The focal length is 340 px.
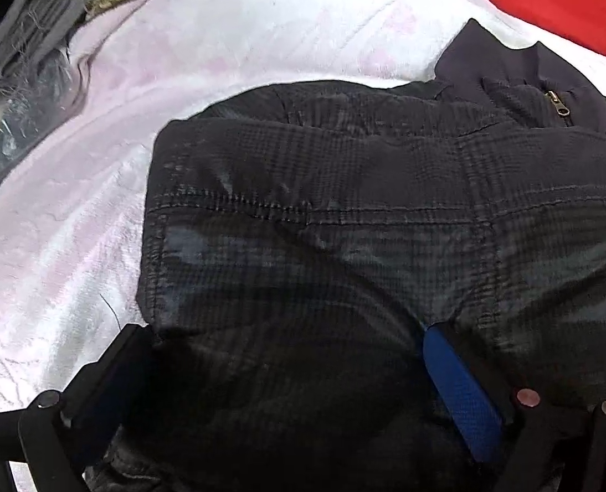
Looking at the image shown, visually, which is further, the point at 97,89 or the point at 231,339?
the point at 97,89

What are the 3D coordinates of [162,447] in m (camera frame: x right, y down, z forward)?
(-0.046, 0.069, 0.094)

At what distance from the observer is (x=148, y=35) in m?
0.281

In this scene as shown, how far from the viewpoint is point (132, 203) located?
7.49 inches

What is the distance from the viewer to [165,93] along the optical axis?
290 mm

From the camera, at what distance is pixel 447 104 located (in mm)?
191

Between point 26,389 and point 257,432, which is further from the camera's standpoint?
point 26,389

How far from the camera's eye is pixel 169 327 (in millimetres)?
119

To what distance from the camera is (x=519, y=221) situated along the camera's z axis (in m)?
0.128

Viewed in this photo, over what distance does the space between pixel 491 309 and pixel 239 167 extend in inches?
4.84

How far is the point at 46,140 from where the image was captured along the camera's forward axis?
276 millimetres

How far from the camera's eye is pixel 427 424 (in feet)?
0.337

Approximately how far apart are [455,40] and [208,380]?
0.306 m

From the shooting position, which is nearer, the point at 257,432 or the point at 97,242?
the point at 257,432

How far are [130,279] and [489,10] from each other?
41.0 centimetres

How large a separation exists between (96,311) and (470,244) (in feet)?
0.586

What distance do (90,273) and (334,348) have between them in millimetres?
137

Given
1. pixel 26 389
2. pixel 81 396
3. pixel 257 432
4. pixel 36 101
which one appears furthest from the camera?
pixel 36 101

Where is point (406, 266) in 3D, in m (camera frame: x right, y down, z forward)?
(0.041, 0.008, 0.130)

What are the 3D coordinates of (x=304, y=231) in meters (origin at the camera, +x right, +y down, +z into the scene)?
(0.001, -0.006, 0.137)

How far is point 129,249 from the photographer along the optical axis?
0.563ft

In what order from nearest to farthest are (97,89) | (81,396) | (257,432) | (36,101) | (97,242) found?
1. (81,396)
2. (257,432)
3. (97,242)
4. (36,101)
5. (97,89)

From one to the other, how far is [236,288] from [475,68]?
0.797 ft
